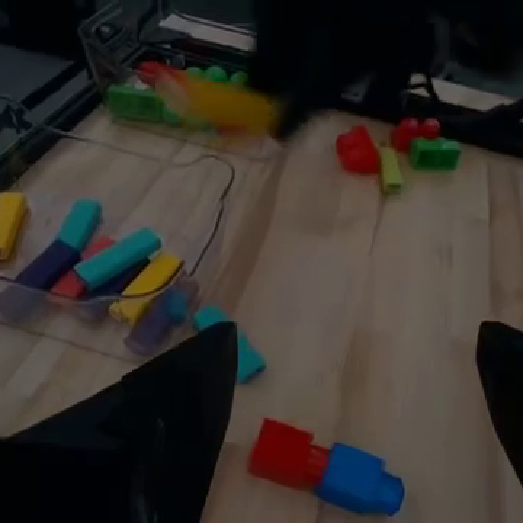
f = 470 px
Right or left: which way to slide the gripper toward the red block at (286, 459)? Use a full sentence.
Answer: The lateral correction needed for the red block at (286, 459) is to the left.
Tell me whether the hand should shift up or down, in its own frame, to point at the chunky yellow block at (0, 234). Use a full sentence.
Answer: In gripper coordinates, the vertical direction toward the chunky yellow block at (0, 234) is down.
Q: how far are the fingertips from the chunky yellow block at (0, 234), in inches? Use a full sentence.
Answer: The gap from the gripper tips to the chunky yellow block at (0, 234) is around 17.3 inches.
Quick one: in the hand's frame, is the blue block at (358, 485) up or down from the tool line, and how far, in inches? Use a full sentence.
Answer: In gripper coordinates, the vertical correction needed to align with the blue block at (358, 485) is 7.7 inches down.
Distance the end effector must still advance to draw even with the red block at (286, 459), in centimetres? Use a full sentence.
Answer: The axial distance from the jaws to the red block at (286, 459) is 16.2 centimetres.
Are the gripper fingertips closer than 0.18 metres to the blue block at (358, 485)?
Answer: no
